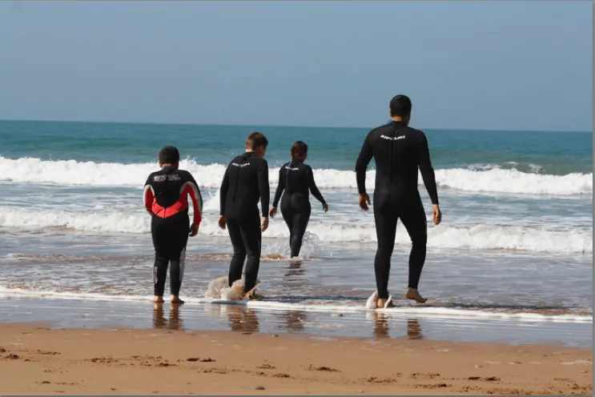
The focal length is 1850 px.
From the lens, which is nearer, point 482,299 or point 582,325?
point 582,325

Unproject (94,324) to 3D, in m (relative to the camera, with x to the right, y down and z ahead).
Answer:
(-1.75, 1.09, 15.95)

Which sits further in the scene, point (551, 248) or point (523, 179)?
point (523, 179)

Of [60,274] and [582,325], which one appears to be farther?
[60,274]

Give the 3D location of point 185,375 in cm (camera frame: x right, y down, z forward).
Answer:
(-69, 109, 1133)

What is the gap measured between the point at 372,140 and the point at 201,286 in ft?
16.3

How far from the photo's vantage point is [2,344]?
13.9 meters

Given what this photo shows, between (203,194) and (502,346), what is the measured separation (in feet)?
145

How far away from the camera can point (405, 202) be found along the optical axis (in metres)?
17.4

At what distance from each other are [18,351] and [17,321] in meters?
2.93

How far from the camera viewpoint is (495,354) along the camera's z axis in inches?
532

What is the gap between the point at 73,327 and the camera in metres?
15.6

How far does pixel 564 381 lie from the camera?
11727 millimetres

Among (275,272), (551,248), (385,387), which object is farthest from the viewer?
(551,248)

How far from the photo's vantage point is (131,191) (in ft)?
178

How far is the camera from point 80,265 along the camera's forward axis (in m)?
24.9

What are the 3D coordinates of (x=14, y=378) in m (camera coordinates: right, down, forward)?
(-1.66, 1.05, 10.80)

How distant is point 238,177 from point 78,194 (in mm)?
32768

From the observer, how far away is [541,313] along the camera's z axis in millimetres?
18109

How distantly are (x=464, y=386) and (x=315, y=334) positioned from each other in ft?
13.3

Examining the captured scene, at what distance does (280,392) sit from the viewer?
1034cm

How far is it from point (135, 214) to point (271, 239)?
23.9ft

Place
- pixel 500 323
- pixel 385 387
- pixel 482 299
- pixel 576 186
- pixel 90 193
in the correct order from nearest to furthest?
pixel 385 387
pixel 500 323
pixel 482 299
pixel 90 193
pixel 576 186
